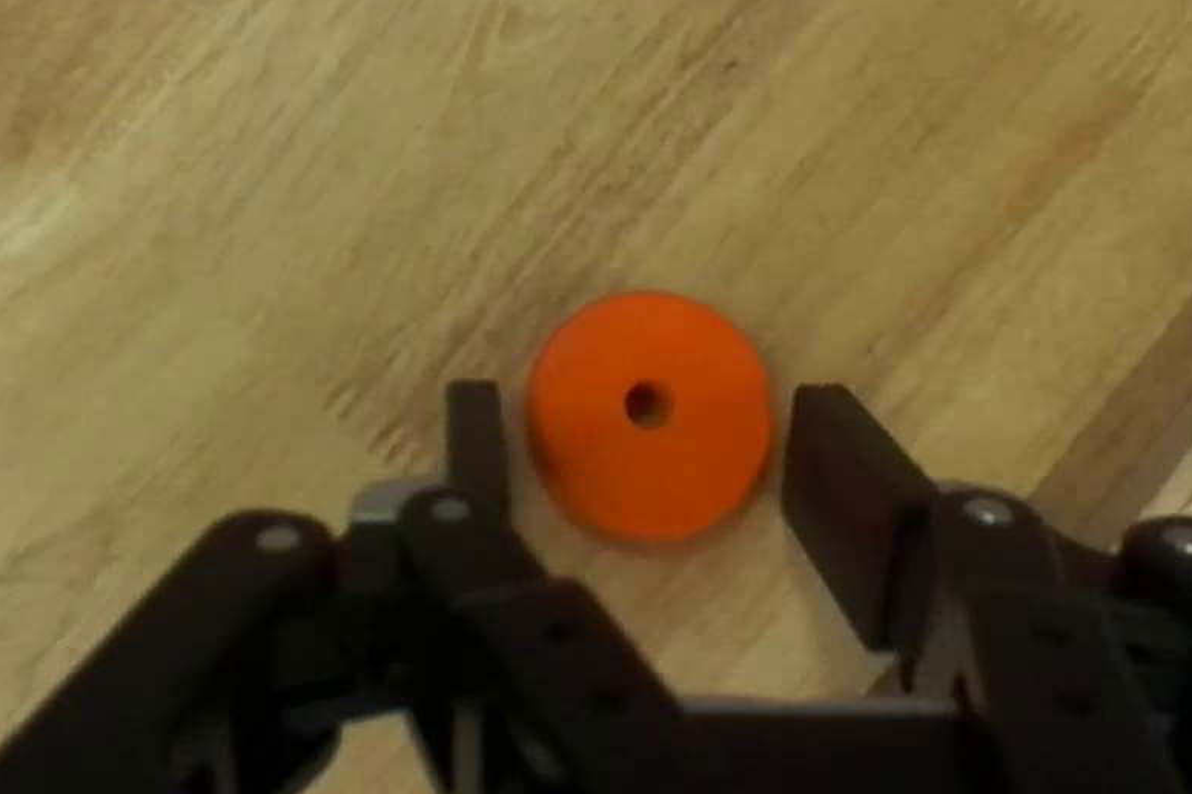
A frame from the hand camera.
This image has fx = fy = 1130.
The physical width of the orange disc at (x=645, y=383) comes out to 3.6 cm.
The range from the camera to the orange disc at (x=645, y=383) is 17.1 cm.
